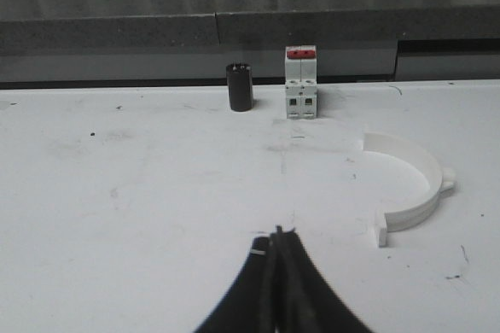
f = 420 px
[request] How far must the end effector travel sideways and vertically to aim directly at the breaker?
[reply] Right by 28 mm, up by 4 mm.
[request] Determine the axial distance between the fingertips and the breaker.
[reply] About 376 mm.
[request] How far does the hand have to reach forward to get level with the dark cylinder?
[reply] About 392 mm.
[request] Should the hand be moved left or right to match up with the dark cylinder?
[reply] Left.
